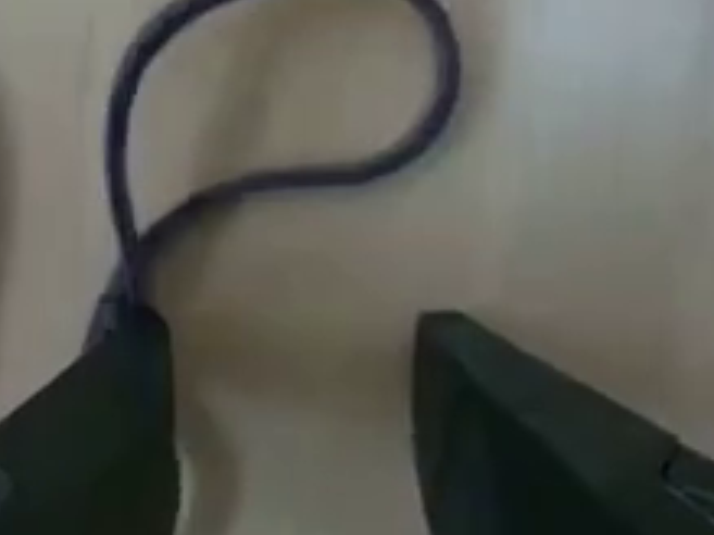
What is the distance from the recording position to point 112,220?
10.8 cm

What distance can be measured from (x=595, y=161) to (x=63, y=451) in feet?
0.202

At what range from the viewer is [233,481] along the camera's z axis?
4.49 inches

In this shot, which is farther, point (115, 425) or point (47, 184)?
point (47, 184)

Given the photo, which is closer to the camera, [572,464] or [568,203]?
[572,464]

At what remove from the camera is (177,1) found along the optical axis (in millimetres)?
105

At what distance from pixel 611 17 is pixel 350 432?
49 mm

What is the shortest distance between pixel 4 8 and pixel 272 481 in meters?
0.057

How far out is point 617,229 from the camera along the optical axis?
0.110m

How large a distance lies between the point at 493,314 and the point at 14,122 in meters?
0.053

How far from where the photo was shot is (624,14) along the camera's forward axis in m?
0.106

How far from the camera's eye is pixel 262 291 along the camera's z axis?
0.362 ft

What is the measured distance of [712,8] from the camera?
10.6 centimetres

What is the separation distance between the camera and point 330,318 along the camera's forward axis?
11.1 centimetres

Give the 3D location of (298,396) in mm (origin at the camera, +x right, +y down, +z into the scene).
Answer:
(-7, 13, 113)

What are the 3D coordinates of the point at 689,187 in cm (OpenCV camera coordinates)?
(3.2, -0.8, 11.0)
